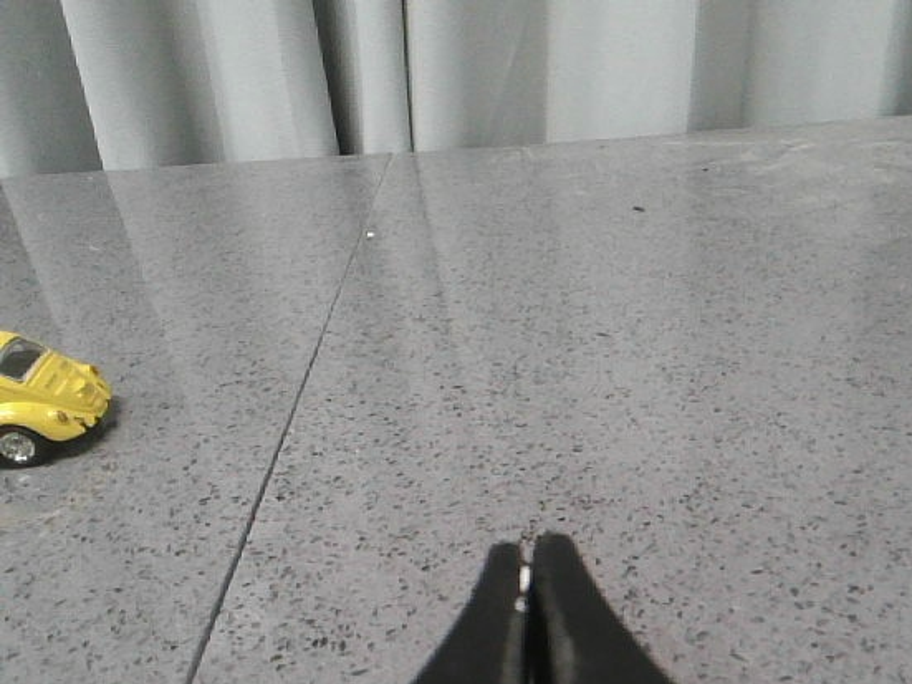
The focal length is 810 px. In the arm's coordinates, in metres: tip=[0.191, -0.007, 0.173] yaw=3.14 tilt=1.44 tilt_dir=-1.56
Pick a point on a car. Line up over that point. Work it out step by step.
Car: pixel (53, 396)
Where the gripper would land: below the picture
Offset right in the picture: about -0.171 m
Offset up in the picture: about 0.160 m
Picture right, in the arm's axes = (cos(yaw), sin(yaw)) = (cos(3.14), sin(3.14)) = (-1.000, 0.002)
Picture up, in the arm's axes = (-sin(yaw), cos(yaw)) = (-0.002, -1.000)
Move = offset right * picture right + offset up * picture up = -0.171 * (-1.000, 0.002) + 0.160 * (-0.002, -1.000) = (0.171, -0.160) m
Goal = tip + move = (0.191, -0.007) + (0.171, -0.160) = (0.362, -0.167) m
Length of the move = sqrt(0.171^2 + (-0.160)^2) = 0.234 m
Lined up before moving (within 0.02 m)? 0.234 >= 0.02, so no
